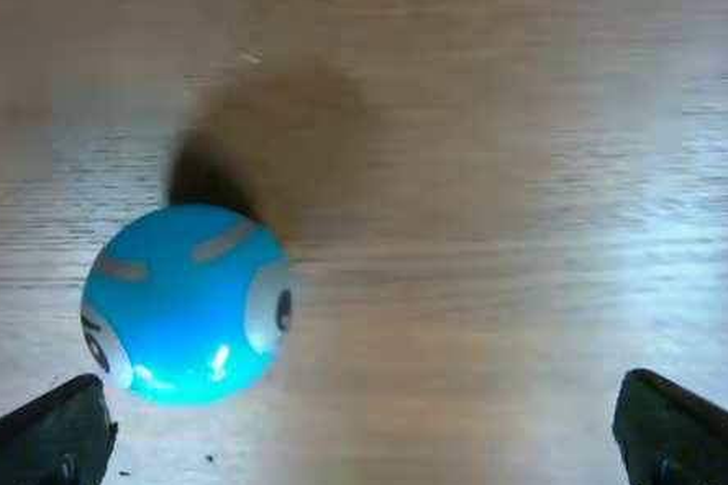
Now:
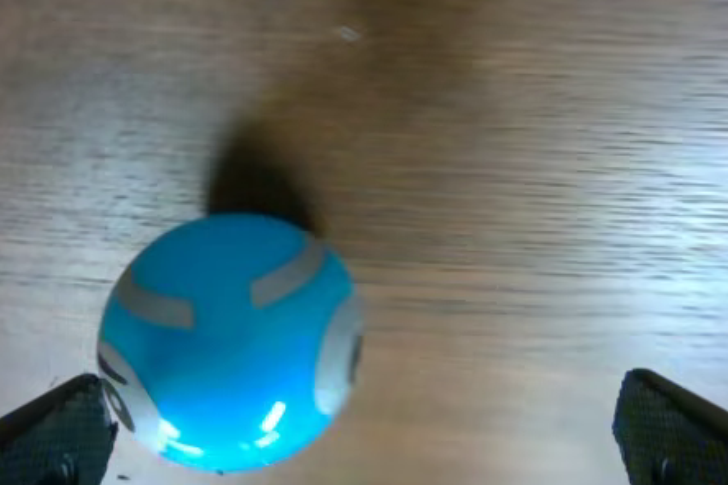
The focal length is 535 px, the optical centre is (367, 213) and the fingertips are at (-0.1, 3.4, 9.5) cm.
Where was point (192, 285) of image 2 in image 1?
[147, 250]
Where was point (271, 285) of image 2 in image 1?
[208, 248]
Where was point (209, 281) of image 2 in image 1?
[161, 248]
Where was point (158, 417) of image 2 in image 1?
[126, 355]
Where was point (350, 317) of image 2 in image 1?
[277, 275]
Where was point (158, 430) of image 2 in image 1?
[127, 367]
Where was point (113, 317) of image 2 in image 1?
[91, 281]
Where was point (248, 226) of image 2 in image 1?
[194, 211]
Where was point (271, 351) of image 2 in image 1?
[209, 296]
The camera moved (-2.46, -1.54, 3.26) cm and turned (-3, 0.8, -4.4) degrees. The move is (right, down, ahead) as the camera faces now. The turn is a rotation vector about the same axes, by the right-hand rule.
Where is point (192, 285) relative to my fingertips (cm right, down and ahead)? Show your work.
Same point in image 1: (147, 250)
Lens distortion: small
Without the rotation = (147, 250) rotated by (3, -0.8, 4.4) degrees = (137, 205)
Disparity in y = 205 - 285 = -80 px
Pixels from centre = 205 - 213 = -8 px
Depth = (focal length × move down - pixels from centre × move ahead) / disparity = (535 × (-1.54) - (-8) × 3.26) / (-80) = (-823.9 - (-26.08)) / (-80) = -797.82 / (-80) = 10.0 cm
Right of the camera = (x - centre x) × depth / focal length = (192 - 367) × 10.0 / 535 = -3.3 cm
Down from the camera = (y - centre y) × depth / focal length = (285 - 213) × 10.0 / 535 = 1.3 cm
From the fingertips = (right, down, depth) - fingertips = (-3.3, 1.3, 10.0) - (-0.1, 3.4, 9.5) = (-3.2, -2.1, 0.5) cm
Between the fingers? maybe
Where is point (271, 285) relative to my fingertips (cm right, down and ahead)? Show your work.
Same point in image 1: (208, 248)
Lens distortion: small
Without the rotation = (208, 248) rotated by (3, -0.8, 4.4) degrees = (199, 207)
Disparity in y = 207 - 285 = -78 px
Pixels from centre = 207 - 213 = -6 px
Depth = (focal length × move down - pixels from centre × move ahead) / disparity = (535 × (-1.54) - (-6) × 3.26) / (-78) = (-823.9 - (-19.56)) / (-78) = -804.34 / (-78) = 10.3 cm
Right of the camera = (x - centre x) × depth / focal length = (271 - 367) × 10.3 / 535 = -1.8 cm
Down from the camera = (y - centre y) × depth / focal length = (285 - 213) × 10.3 / 535 = 1.4 cm
From the fingertips = (right, down, depth) - fingertips = (-1.8, 1.4, 10.3) - (-0.1, 3.4, 9.5) = (-1.7, -2.0, 0.8) cm
Between the fingers? no
